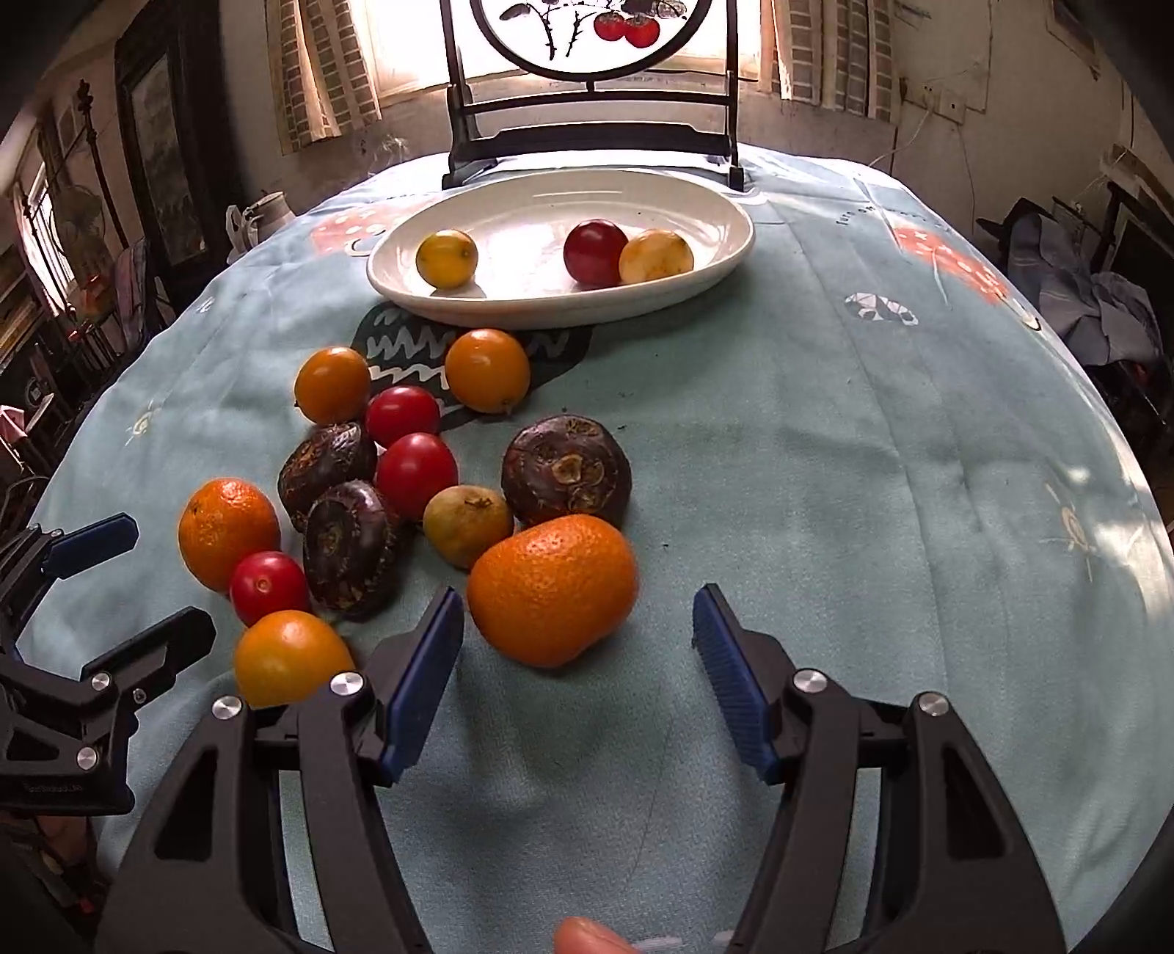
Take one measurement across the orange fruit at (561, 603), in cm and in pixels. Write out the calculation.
Physical span ≈ 3.2 cm
Opposite edges: (525, 531), (584, 649)
Span in pixels = √((584 − 525)² + (649 − 531)²) = 132 px
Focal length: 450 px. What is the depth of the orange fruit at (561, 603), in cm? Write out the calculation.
Distance from the camera = focal length × physical span / span in pixels = 450 × 3.2 / 132 = 10.9 cm
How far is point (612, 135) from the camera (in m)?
0.437
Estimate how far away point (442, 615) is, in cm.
10.4
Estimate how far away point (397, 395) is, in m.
0.170
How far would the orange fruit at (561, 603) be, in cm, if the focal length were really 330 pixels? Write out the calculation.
Distance from the camera = focal length × physical span / span in pixels = 330 × 3.2 / 132 = 8.0 cm
